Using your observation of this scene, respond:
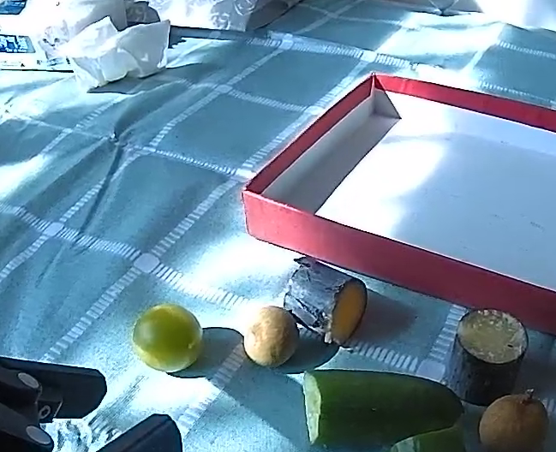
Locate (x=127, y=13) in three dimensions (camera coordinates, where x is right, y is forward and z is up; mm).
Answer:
(-173, 675, 235)

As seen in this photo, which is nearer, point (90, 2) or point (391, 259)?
point (391, 259)

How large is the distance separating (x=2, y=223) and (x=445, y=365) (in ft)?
1.039

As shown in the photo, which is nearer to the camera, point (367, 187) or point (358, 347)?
point (358, 347)

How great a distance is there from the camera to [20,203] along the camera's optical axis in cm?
45.1

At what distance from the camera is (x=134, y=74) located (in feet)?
1.944

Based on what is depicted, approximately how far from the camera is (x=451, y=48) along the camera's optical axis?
0.597 metres

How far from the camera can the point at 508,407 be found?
25.6cm

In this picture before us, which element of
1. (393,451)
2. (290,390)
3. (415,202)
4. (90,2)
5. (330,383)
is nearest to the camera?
(393,451)

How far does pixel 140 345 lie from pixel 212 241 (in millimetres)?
102

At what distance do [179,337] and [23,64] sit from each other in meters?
0.468

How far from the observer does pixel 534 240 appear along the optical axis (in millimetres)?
368

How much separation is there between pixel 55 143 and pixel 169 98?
10.8cm

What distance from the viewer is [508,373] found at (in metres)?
0.270

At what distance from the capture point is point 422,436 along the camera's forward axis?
0.788 ft

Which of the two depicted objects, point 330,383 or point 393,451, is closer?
point 393,451

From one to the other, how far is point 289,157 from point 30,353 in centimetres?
20.0

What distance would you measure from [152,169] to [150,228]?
0.071 m

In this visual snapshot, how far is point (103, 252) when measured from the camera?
39.0 centimetres

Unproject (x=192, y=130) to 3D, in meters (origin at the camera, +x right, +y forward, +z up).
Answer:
(-0.069, 0.500, 0.075)

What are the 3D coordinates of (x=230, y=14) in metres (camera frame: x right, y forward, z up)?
(-0.054, 0.634, 0.216)

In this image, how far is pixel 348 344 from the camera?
32.4 cm

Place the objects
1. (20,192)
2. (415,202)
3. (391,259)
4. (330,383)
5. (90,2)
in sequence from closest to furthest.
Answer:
(330,383) < (391,259) < (415,202) < (20,192) < (90,2)
